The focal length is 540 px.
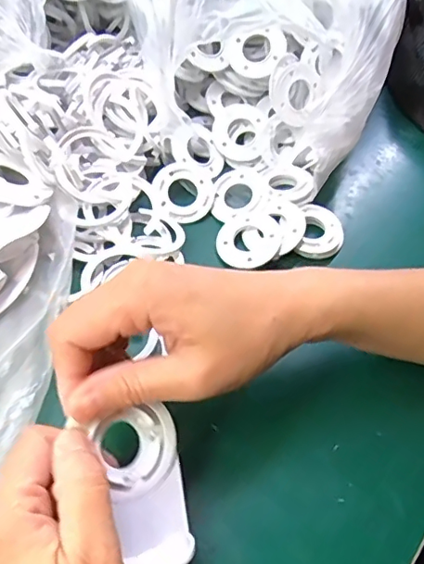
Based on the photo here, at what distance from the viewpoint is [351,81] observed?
384 mm

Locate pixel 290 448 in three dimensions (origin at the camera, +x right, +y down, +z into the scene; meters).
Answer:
(0.045, 0.094, 0.302)

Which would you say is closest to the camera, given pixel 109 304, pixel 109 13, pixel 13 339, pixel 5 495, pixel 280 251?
pixel 5 495

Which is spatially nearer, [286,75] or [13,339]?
[13,339]

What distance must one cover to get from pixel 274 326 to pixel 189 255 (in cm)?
13.5

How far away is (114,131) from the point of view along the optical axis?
39.7 centimetres

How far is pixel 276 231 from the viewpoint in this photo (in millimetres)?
373

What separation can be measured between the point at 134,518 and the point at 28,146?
0.239 metres

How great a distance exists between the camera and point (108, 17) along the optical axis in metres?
0.488

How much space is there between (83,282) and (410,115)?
339mm

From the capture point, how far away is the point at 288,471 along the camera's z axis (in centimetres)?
29.5

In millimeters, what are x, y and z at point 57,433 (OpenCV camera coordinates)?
(-67, 66, 236)

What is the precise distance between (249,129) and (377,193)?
114 mm

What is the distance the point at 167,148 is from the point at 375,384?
220 mm

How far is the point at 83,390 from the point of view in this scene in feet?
0.775

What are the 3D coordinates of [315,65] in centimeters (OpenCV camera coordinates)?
(7.8, -16.3, 40.6)

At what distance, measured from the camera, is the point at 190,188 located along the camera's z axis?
0.399 metres

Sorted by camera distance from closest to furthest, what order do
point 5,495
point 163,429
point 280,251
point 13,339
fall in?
point 5,495
point 163,429
point 13,339
point 280,251

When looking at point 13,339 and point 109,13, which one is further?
point 109,13

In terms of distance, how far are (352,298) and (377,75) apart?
20.8cm

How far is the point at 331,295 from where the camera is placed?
26.5cm

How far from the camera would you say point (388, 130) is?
49.4 centimetres

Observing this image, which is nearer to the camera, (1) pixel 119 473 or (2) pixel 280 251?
(1) pixel 119 473
